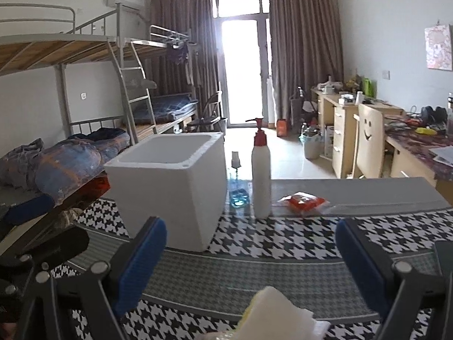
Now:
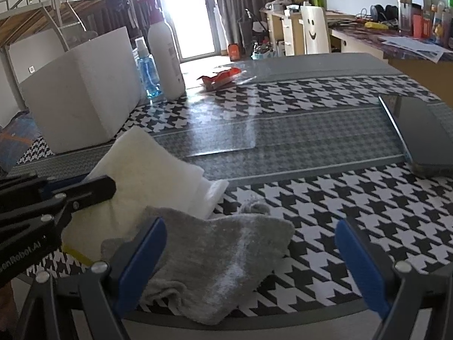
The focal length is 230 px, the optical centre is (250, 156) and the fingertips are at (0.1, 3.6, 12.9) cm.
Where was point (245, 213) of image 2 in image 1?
out of view
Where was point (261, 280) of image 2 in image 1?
out of view
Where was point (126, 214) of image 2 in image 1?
out of view
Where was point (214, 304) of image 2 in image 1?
out of view
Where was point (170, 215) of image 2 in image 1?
out of view
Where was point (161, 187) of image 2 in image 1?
[287, 328]
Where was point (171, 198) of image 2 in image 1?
[293, 335]
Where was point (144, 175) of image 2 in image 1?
[277, 320]
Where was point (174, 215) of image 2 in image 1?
out of view
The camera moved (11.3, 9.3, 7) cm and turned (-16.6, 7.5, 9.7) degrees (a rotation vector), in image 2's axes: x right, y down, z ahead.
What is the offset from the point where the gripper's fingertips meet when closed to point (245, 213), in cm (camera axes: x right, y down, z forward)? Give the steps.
Same point in image 1: out of view, so can't triangulate
Depth ≈ 14.9 cm
Right of the camera = (x - centre x) * depth / focal length = (245 - 250) * 14.9 / 230 = -0.3 cm
Down from the camera = (y - centre y) * depth / focal length = (213 - 156) * 14.9 / 230 = 3.7 cm
Offset = (right, down, depth) - fingertips = (-0.3, 3.7, 14.9) - (0.1, 3.6, 12.9) = (-0.4, 0.1, 2.0) cm
Between the fingers? no
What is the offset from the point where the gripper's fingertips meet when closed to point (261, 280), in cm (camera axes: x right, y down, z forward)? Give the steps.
Same point in image 1: out of view, so can't triangulate
Depth ≈ 12.3 cm
Right of the camera ≈ 0.7 cm
Down from the camera ≈ 7.4 cm
Offset = (right, down, depth) - fingertips = (0.7, 7.4, 12.3) - (0.1, 3.6, 12.9) = (0.6, 3.8, -0.6) cm
Between the fingers? no
